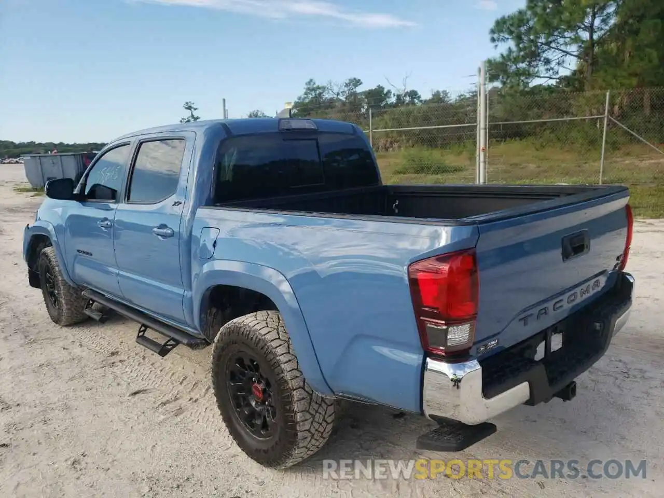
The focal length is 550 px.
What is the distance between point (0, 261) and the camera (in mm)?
8914

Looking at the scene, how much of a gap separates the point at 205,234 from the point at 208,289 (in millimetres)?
325

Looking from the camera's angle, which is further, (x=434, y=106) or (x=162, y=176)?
(x=434, y=106)

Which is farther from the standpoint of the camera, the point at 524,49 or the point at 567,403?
the point at 524,49

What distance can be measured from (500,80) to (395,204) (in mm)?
17247

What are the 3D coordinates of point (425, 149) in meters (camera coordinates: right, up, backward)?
(2.78, 2.95, -16.22)

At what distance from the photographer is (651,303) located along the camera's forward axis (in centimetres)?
513

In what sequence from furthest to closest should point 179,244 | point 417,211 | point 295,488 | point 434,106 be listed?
1. point 434,106
2. point 417,211
3. point 179,244
4. point 295,488

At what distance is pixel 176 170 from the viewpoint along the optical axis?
362 cm

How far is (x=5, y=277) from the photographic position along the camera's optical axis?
784 cm

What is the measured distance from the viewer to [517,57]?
64.2 feet

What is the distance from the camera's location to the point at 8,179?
32.6 metres

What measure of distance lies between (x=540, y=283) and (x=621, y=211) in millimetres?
1078

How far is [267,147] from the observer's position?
3.76 m

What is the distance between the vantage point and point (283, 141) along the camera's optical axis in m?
3.85

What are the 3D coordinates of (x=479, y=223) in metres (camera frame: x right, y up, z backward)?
(0.57, 0.10, -2.13)

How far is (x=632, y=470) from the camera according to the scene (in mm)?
2846

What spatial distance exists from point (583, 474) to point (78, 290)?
4.50 meters

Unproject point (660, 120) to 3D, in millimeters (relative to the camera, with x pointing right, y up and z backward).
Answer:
(9705, 3807, -16156)

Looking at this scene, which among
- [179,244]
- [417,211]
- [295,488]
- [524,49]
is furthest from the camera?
[524,49]

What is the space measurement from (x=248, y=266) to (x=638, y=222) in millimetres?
8233

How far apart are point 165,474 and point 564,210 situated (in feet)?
8.17

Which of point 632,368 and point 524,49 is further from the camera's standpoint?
point 524,49
